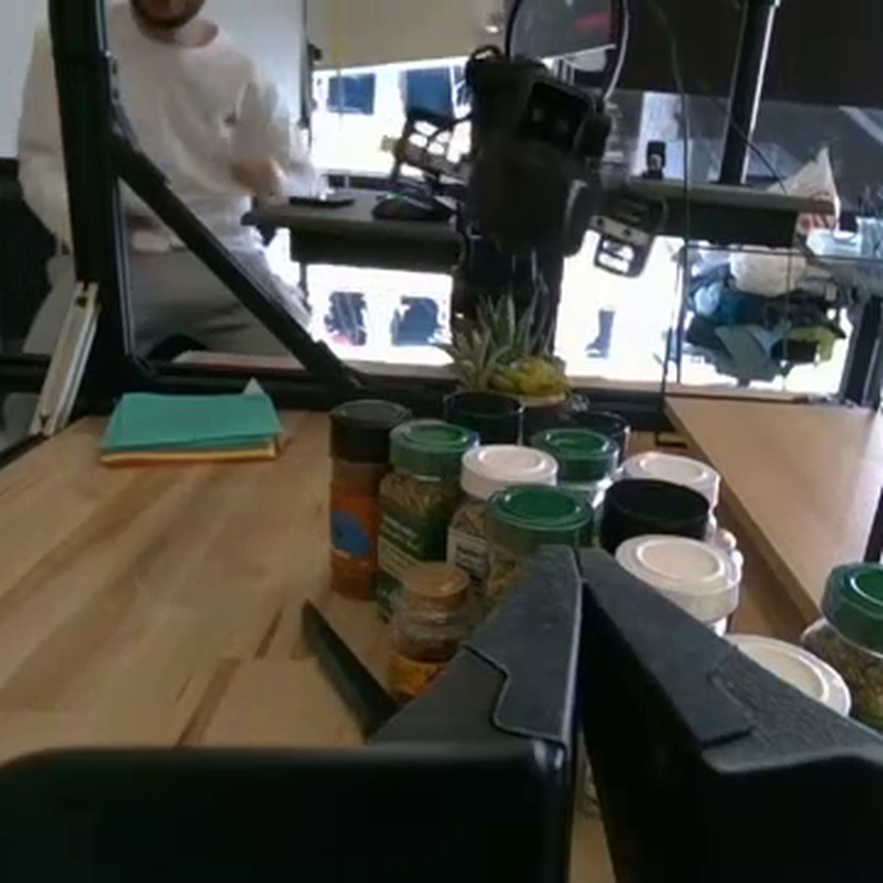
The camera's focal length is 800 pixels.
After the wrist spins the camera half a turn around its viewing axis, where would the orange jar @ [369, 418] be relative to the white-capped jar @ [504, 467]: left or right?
Right.
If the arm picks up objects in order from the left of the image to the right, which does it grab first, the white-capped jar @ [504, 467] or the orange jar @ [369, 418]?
The orange jar.
